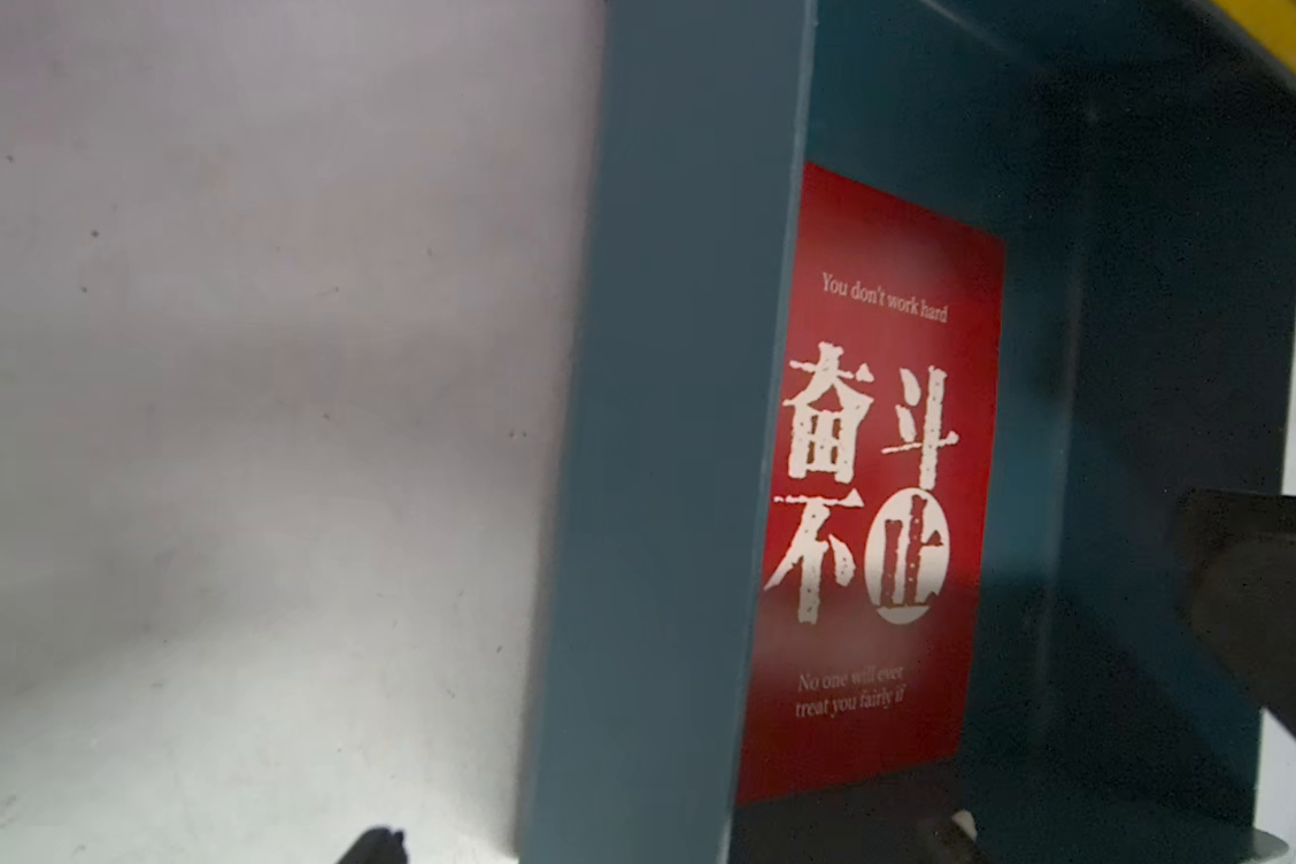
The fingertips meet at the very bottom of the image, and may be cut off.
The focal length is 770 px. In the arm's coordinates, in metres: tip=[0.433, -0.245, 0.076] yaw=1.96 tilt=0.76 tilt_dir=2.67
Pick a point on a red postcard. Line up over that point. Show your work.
Red postcard: at (869, 587)
Going straight down, the gripper lands at: (455, 709)
Error right in the picture ≈ 0.108 m
Error up in the picture ≈ 0.008 m
Picture right, in the arm's axes = (cos(yaw), sin(yaw)) = (cos(1.96), sin(1.96)) = (-0.379, 0.925)
Picture up, in the arm's axes = (-sin(yaw), cos(yaw)) = (-0.925, -0.379)
Move = error right · picture right + error up · picture up = 0.108 · (-0.379, 0.925) + 0.008 · (-0.925, -0.379) = (-0.048, 0.097) m
New position = tip + move = (0.433, -0.245) + (-0.048, 0.097) = (0.385, -0.148) m
Length of the move = √((-0.048)² + 0.097²) = 0.108 m
Lined up before moving (within 0.02 m)? 0.108 ≥ 0.02, so no
